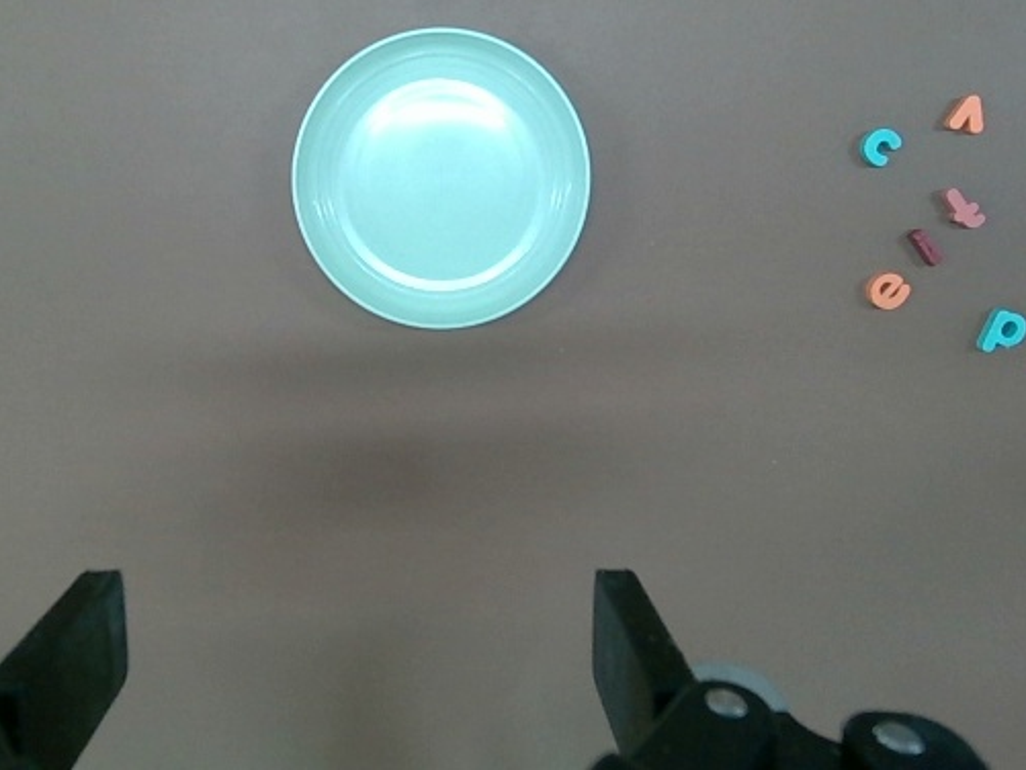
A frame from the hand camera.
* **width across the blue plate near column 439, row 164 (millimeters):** 195
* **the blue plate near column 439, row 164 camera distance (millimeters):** 542
